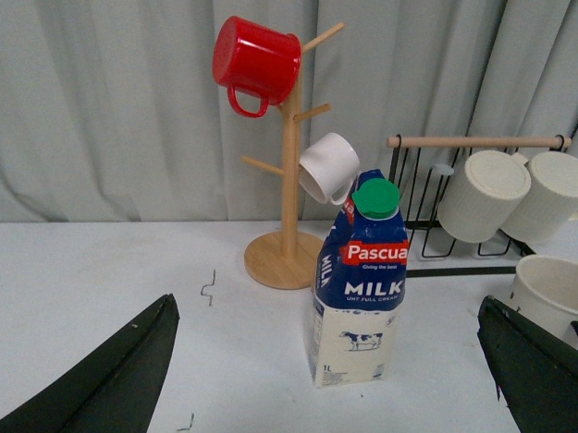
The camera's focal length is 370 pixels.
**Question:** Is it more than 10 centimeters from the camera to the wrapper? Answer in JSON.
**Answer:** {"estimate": null}

